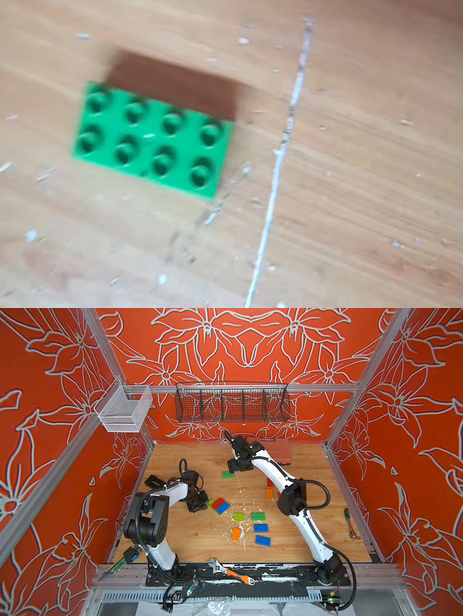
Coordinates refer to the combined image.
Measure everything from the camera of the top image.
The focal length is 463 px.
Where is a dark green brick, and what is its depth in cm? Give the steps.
Location: (153, 140)
Opposite edges: (80, 119), (225, 162)
Span in the image = sqrt((225 - 80)**2 + (162 - 119)**2) = 151 px
Physical span ~ 6.3 cm
Depth = focal length * physical span / span in the image = 463 * 6.3 / 151 = 19.3 cm
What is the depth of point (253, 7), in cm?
20.4
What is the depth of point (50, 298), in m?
0.220
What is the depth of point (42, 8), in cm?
21.7
